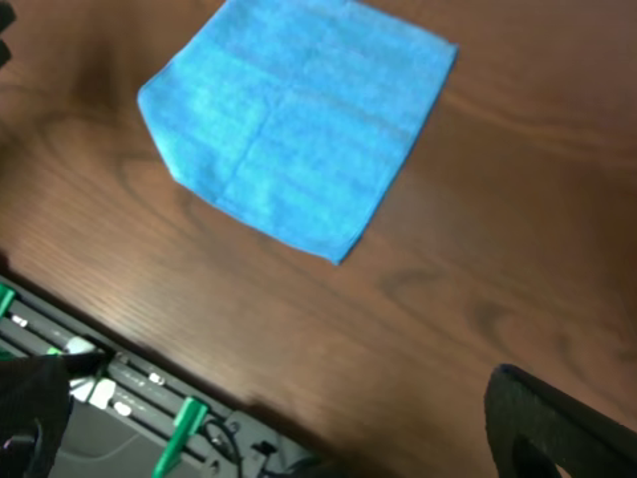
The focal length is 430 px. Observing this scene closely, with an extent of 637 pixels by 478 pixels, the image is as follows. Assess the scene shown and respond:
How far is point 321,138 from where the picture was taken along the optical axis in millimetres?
479

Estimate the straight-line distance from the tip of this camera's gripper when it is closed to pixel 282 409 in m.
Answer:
0.35

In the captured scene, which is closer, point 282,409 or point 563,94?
point 282,409

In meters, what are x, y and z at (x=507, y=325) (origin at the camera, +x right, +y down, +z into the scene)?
(0.183, 0.085, 0.439)

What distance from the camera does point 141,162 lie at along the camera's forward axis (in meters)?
0.47

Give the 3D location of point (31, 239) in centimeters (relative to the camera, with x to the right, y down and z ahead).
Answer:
(-31.9, 0.1, 44.7)

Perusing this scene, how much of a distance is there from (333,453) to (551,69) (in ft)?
1.55

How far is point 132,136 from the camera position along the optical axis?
0.48m

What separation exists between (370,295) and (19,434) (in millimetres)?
385

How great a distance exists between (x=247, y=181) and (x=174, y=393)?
0.751ft

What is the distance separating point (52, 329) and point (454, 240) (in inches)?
16.51

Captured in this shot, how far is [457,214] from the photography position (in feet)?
1.52

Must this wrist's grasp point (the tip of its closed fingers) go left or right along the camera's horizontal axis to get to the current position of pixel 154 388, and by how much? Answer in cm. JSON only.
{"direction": "left", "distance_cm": 14.8}

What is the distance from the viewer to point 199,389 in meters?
0.42

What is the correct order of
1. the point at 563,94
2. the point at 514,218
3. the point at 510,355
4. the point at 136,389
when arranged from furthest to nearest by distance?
1. the point at 563,94
2. the point at 514,218
3. the point at 510,355
4. the point at 136,389

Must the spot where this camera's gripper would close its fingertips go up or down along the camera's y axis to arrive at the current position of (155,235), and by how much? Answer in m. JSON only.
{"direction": "up", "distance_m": 0.038}

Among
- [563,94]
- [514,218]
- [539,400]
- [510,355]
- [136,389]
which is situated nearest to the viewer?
[539,400]

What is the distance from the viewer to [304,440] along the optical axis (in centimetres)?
41.0

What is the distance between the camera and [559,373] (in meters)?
0.43

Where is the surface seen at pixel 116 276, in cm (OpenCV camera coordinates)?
(-21.6, 4.0, 44.0)

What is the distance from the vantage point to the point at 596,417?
72mm

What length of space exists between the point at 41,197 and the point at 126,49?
0.676ft

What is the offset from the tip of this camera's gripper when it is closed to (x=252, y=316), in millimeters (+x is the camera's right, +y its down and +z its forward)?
(-58, 44, 340)

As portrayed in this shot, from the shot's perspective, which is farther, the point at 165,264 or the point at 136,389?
the point at 165,264

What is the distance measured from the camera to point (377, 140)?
479mm

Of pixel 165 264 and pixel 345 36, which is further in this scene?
pixel 345 36

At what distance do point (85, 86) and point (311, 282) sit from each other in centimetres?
35.8
